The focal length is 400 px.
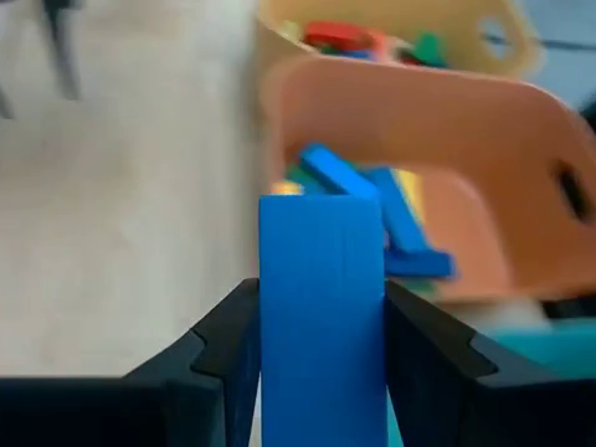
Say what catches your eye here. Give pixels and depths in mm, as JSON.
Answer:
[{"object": "blue block", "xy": [322, 309], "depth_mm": 95}]

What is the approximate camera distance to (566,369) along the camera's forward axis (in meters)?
0.30

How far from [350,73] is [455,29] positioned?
22.9 cm

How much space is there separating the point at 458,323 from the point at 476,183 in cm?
39.3

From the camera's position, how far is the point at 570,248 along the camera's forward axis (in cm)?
34.5

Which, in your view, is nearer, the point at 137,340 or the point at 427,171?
the point at 137,340

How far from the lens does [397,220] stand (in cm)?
36.3

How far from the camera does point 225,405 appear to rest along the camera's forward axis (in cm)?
6.2

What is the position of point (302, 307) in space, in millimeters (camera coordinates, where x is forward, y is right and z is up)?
(95, 1, -20)

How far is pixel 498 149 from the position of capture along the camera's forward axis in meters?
0.40

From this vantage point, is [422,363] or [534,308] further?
[534,308]

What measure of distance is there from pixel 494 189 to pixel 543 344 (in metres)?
0.20

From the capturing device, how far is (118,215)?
335 millimetres

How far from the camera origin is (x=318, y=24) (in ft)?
1.46

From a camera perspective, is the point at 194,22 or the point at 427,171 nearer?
the point at 427,171

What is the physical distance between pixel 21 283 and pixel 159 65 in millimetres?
258

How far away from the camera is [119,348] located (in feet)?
0.94

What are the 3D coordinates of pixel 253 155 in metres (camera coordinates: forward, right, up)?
(0.398, -0.044, 0.067)
